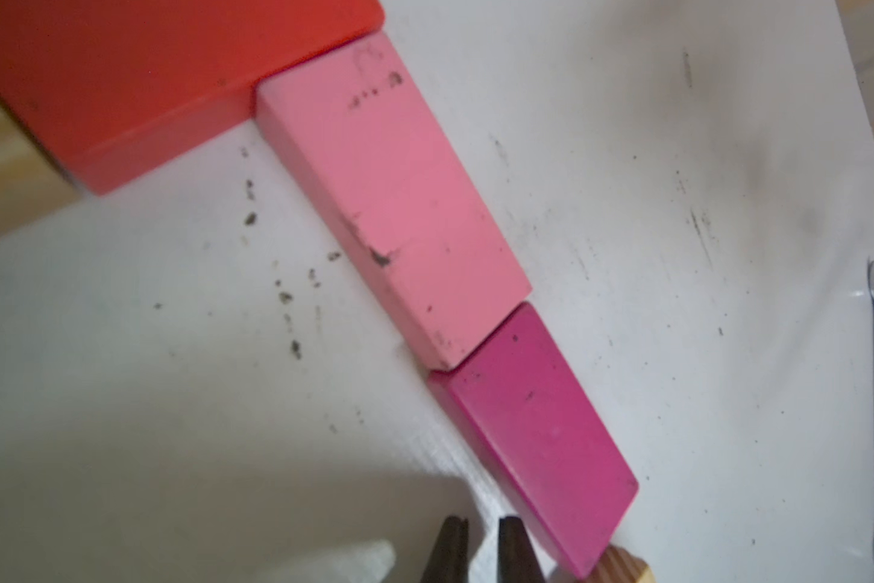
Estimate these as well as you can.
estimated width of the pink block seen at (352, 130) (m):
0.031
the pink block seen at (352, 130) depth (m):
0.079
